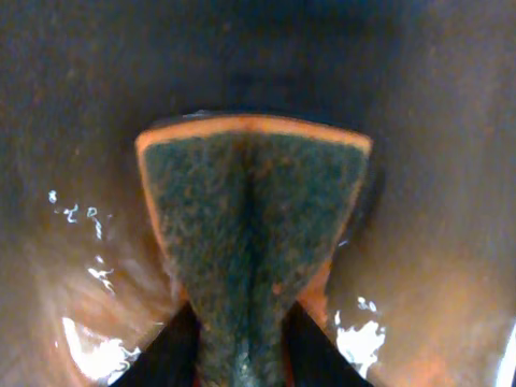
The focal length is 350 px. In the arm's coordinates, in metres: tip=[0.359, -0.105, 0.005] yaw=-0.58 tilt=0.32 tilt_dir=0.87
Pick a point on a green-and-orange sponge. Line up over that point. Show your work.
Green-and-orange sponge: at (255, 216)
Going straight down, the gripper lands at: (238, 317)
Gap right in the image: about 0.004 m
Gap up in the image: about 0.029 m
Image right, in the arm's axes = (cos(yaw), sin(yaw)) = (cos(-0.58), sin(-0.58)) = (0.836, -0.548)
Image up, in the arm's axes = (-sin(yaw), cos(yaw)) = (0.548, 0.836)
Move = gap right * image right + gap up * image up = 0.004 * (0.836, -0.548) + 0.029 * (0.548, 0.836) = (0.019, 0.022) m
Target = tip + move = (0.359, -0.105) + (0.019, 0.022) = (0.378, -0.083) m
Length of the move = sqrt(0.019^2 + 0.022^2) = 0.029 m
Already lined up (within 0.02 m)? 0.029 >= 0.02, so no
